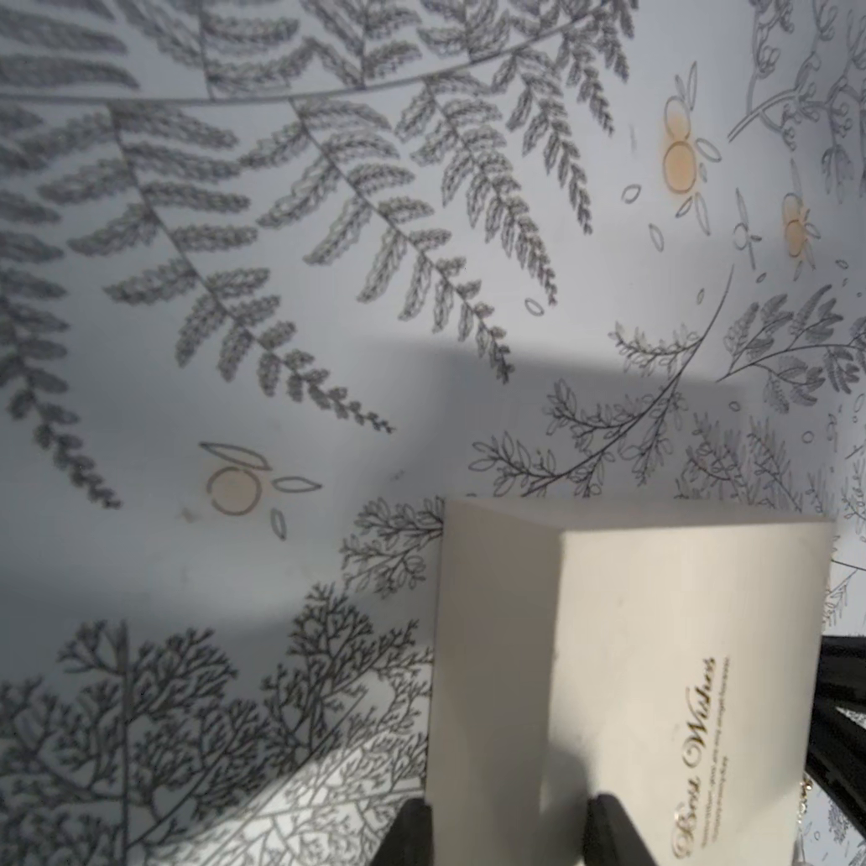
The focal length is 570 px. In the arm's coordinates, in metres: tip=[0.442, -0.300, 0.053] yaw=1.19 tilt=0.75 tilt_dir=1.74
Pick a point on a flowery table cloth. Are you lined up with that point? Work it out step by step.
Flowery table cloth: at (154, 284)
Going straight down, the gripper lands at: (496, 818)
Gap right in the image ≈ -0.042 m
Gap up in the image ≈ 0.080 m
Image right, in the arm's axes = (cos(yaw), sin(yaw)) = (cos(1.19), sin(1.19)) = (0.372, 0.928)
Image up, in the arm's axes = (-sin(yaw), cos(yaw)) = (-0.928, 0.372)
Move = gap right × image right + gap up × image up = -0.042 × (0.372, 0.928) + 0.080 × (-0.928, 0.372) = (-0.090, -0.009) m
New position = tip + move = (0.442, -0.300) + (-0.090, -0.009) = (0.352, -0.309) m
Distance to move = √((-0.090)² + (-0.009)²) = 0.090 m
Lined up (within 0.02 m)? 0.090 ≥ 0.02, so no
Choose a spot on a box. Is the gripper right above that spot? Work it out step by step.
Box: at (630, 620)
Going straight down, the gripper lands at: (496, 818)
Gap right in the image ≈ 0.019 m
Gap up in the image ≈ 0.031 m
Image right, in the arm's axes = (cos(yaw), sin(yaw)) = (cos(1.19), sin(1.19)) = (0.372, 0.928)
Image up, in the arm's axes = (-sin(yaw), cos(yaw)) = (-0.928, 0.372)
Move = gap right × image right + gap up × image up = 0.019 × (0.372, 0.928) + 0.031 × (-0.928, 0.372) = (-0.022, 0.029) m
New position = tip + move = (0.442, -0.300) + (-0.022, 0.029) = (0.420, -0.271) m
Distance to move = √((-0.022)² + 0.029²) = 0.036 m
Lined up (within 0.02 m)? 0.036 ≥ 0.02, so no
